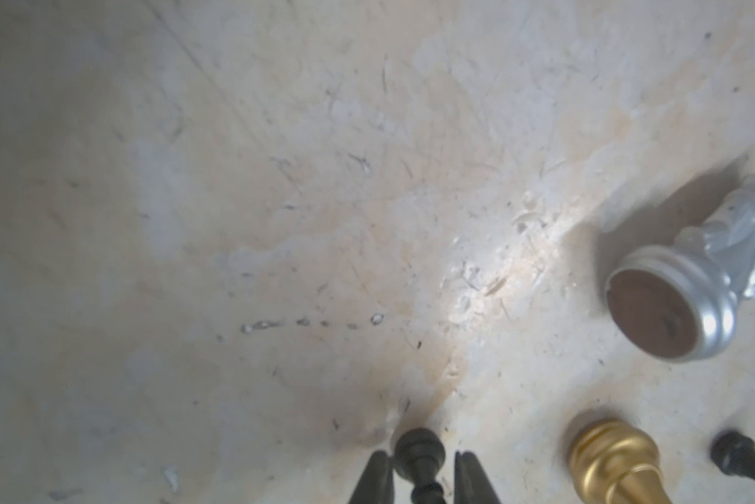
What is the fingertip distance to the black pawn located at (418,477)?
0.2 inches

